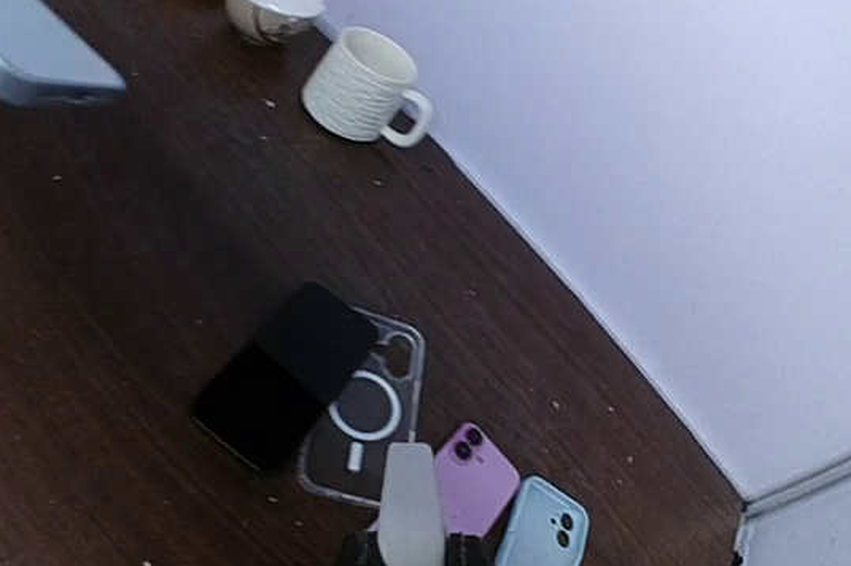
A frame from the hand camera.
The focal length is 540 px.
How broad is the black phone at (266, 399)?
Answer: 67 millimeters
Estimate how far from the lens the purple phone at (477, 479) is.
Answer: 392 millimeters
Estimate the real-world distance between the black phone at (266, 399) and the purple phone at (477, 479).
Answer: 173 millimeters
